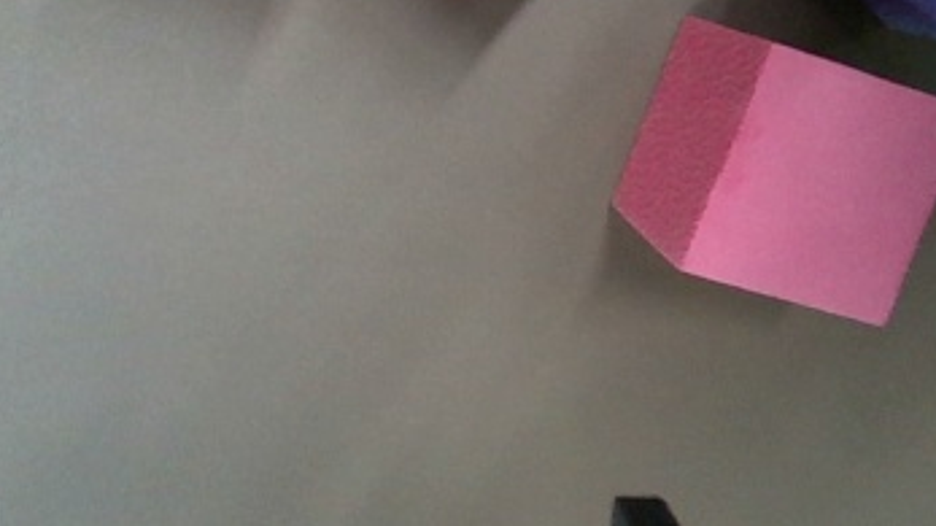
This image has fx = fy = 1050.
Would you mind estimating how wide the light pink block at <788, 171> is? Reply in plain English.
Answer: The span of the light pink block at <788, 171> from edge to edge is 7.8 cm.
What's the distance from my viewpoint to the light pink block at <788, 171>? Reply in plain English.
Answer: The light pink block at <788, 171> lies at roughly 25.8 cm from the camera.
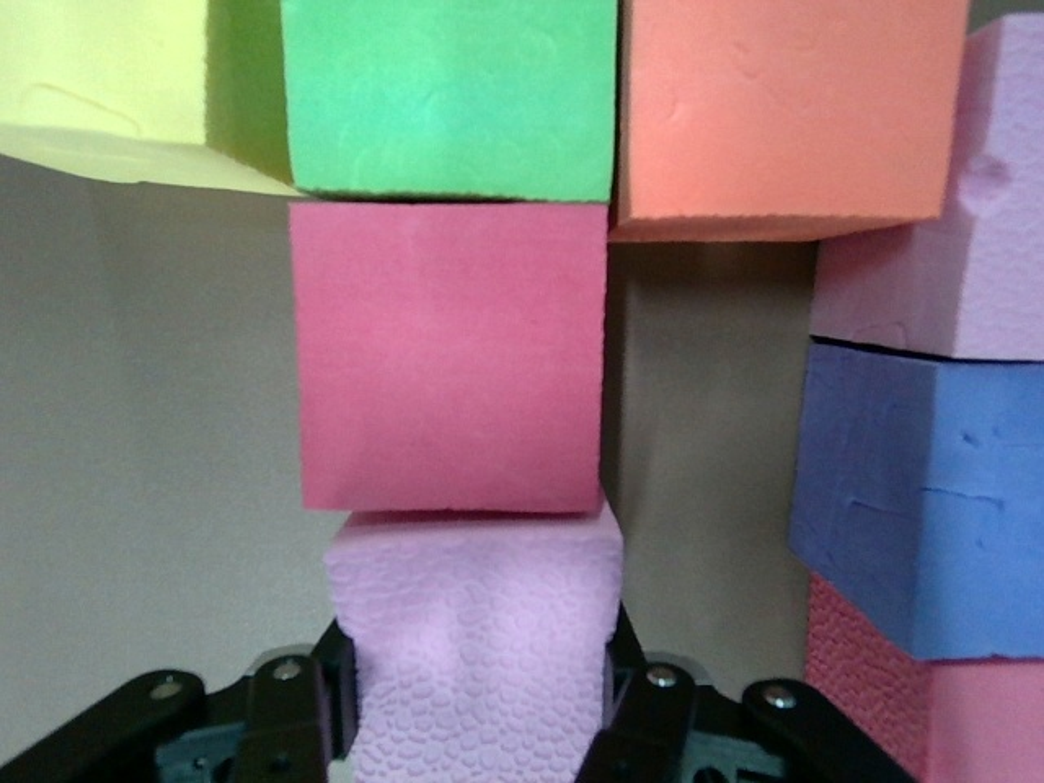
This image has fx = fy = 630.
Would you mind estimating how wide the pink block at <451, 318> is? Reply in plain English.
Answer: The span of the pink block at <451, 318> from edge to edge is 5.7 cm.
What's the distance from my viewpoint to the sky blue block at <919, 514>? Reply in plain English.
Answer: The sky blue block at <919, 514> lies at roughly 12.7 cm from the camera.
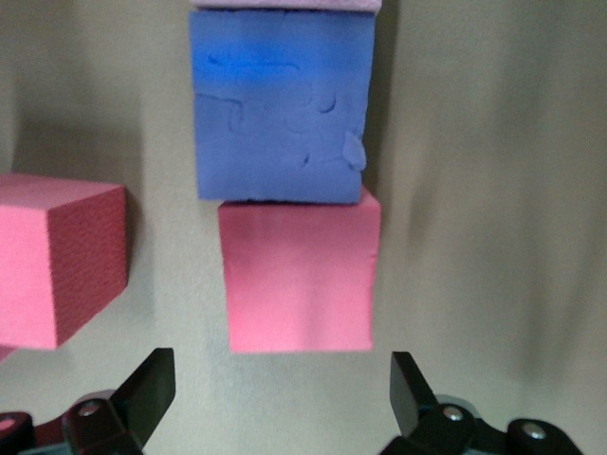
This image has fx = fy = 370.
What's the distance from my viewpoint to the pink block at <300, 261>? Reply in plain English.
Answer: The pink block at <300, 261> lies at roughly 13.6 cm from the camera.
